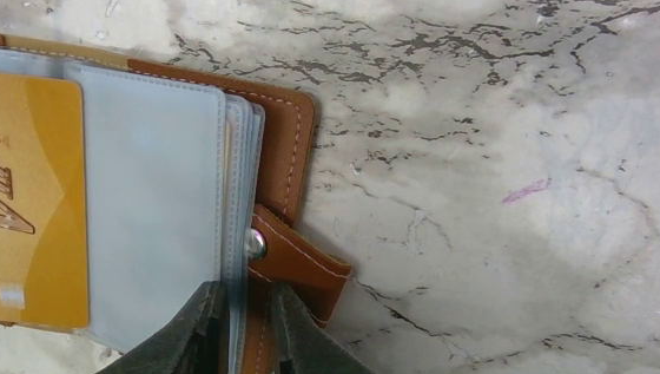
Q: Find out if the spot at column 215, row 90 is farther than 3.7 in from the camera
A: Yes.
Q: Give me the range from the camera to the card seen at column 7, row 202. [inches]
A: 5.8 in.
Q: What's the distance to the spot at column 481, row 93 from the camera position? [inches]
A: 4.9 in.
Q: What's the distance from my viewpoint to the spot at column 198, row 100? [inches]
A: 5.1 in.
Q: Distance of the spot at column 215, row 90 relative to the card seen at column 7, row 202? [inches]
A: 3.1 in.
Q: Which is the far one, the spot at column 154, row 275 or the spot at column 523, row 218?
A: The spot at column 154, row 275.
